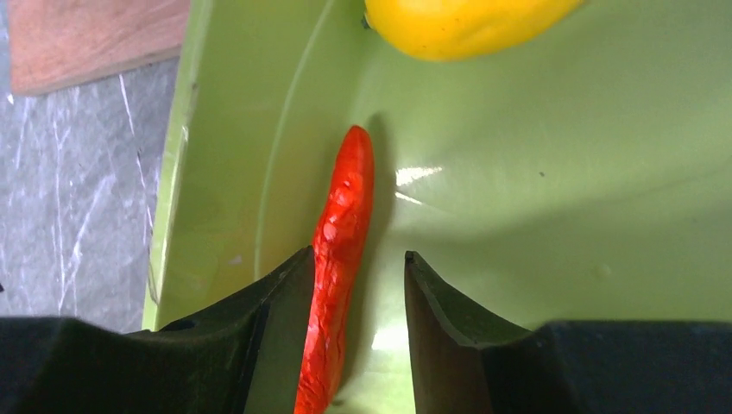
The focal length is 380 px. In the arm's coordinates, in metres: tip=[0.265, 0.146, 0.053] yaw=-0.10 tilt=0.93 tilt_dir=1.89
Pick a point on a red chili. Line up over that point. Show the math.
Red chili: at (339, 239)
Going straight down, the gripper lands at: (392, 242)
Offset right in the picture ≈ -0.013 m
Offset up in the picture ≈ 0.003 m
Picture right, in the arm's axes = (cos(yaw), sin(yaw)) = (cos(-0.10), sin(-0.10)) = (0.995, -0.100)
Picture up, in the arm's axes = (-sin(yaw), cos(yaw)) = (0.100, 0.995)
Move = offset right · picture right + offset up · picture up = -0.013 · (0.995, -0.100) + 0.003 · (0.100, 0.995) = (-0.013, 0.004) m
Goal = tip + move = (0.265, 0.146) + (-0.013, 0.004) = (0.252, 0.150) m
Length of the move = √((-0.013)² + 0.004²) = 0.014 m
Lined up before moving (within 0.02 m)? 0.014 < 0.02, so yes
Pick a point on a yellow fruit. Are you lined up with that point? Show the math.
Yellow fruit: at (438, 30)
Going straight down, the gripper lands at: (392, 242)
Offset right in the picture ≈ 0.037 m
Offset up in the picture ≈ 0.075 m
Picture right, in the arm's axes = (cos(yaw), sin(yaw)) = (cos(-0.10), sin(-0.10)) = (0.995, -0.100)
Picture up, in the arm's axes = (-sin(yaw), cos(yaw)) = (0.100, 0.995)
Move = offset right · picture right + offset up · picture up = 0.037 · (0.995, -0.100) + 0.075 · (0.100, 0.995) = (0.044, 0.071) m
Goal = tip + move = (0.265, 0.146) + (0.044, 0.071) = (0.309, 0.217) m
Length of the move = √(0.044² + 0.071²) = 0.084 m
Lined up (within 0.02 m)? 0.084 ≥ 0.02, so no
